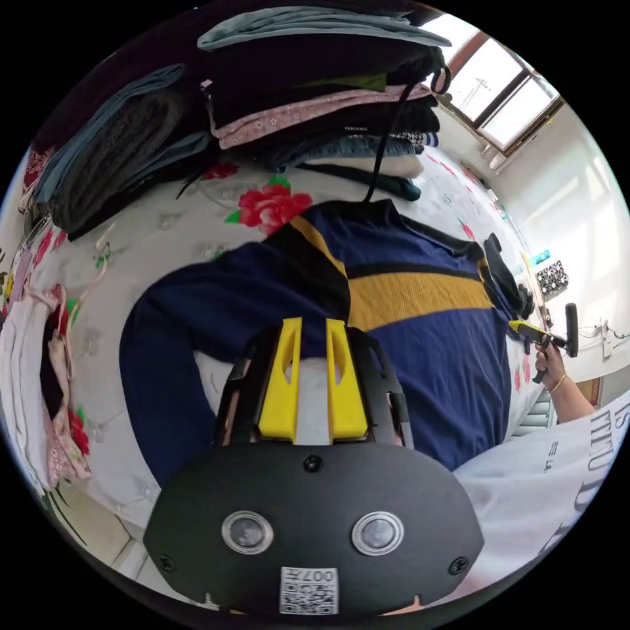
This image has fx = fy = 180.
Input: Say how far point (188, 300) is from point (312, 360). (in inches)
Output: 8.7 in
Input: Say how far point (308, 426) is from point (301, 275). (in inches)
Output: 9.6 in
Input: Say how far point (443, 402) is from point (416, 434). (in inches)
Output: 4.0 in
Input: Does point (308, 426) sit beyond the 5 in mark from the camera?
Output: Yes
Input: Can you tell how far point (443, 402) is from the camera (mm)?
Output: 318 mm
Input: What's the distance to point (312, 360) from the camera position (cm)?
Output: 29.0 cm
